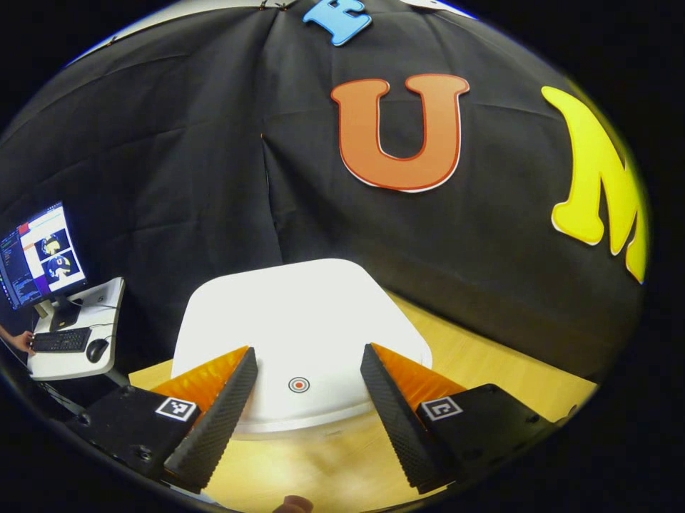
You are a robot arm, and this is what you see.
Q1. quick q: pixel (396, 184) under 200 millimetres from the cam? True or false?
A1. false

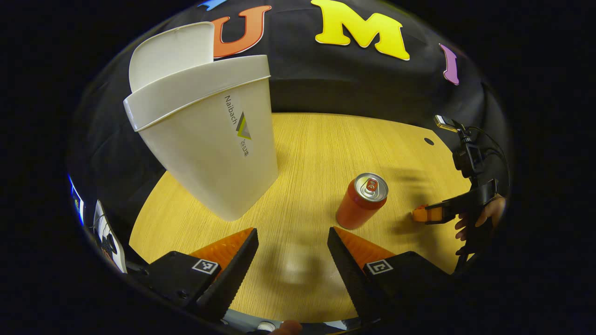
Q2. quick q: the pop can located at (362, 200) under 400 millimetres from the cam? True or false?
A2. true

